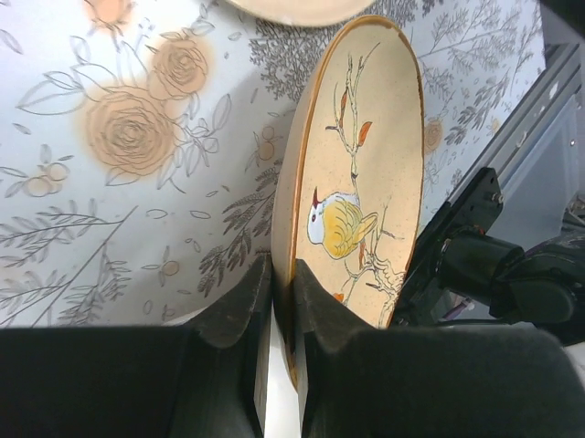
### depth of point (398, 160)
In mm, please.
243 mm

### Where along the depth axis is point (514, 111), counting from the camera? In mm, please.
377 mm

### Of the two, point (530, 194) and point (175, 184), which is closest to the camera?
point (175, 184)

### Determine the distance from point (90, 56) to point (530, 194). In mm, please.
502 mm

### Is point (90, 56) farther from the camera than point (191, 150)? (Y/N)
N

